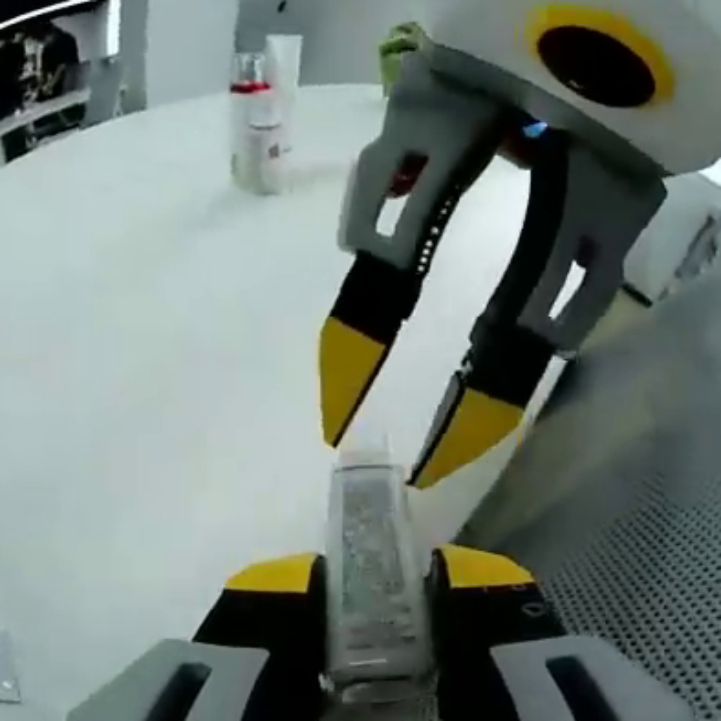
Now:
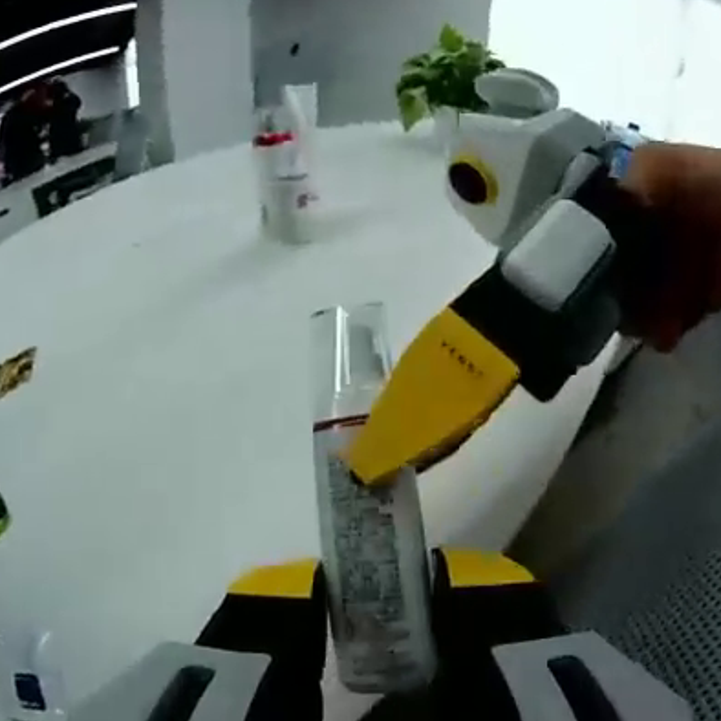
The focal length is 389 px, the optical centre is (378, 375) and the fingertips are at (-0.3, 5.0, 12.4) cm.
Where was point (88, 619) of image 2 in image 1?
[41, 586]
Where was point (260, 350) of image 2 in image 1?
[224, 300]
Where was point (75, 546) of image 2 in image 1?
[26, 506]
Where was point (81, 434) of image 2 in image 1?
[33, 385]
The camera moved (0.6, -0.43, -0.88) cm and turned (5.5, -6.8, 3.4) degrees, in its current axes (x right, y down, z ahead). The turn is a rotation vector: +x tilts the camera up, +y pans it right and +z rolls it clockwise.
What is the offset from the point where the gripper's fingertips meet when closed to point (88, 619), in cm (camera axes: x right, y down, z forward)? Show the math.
In image 1: (41, 586)
Lens distortion: too large to triangulate
Depth by eye ≈ 13.2 cm
Right of the camera ≈ -15.5 cm
Down from the camera ≈ 13.0 cm
Offset = (right, down, depth) − fingertips = (-15.5, 13.0, 13.2) − (-0.3, 5.0, 12.4) = (-15.2, 8.0, 0.8) cm
Between the fingers? no
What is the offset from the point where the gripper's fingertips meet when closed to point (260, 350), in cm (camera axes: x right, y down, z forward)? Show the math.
In image 1: (224, 300)
Lens distortion: too large to triangulate
Depth by eye ≈ 29.0 cm
Right of the camera ≈ -9.0 cm
Down from the camera ≈ -1.9 cm
Offset = (right, down, depth) − fingertips = (-9.0, -1.9, 29.0) − (-0.3, 5.0, 12.4) = (-8.7, -6.9, 16.6) cm
Between the fingers? no
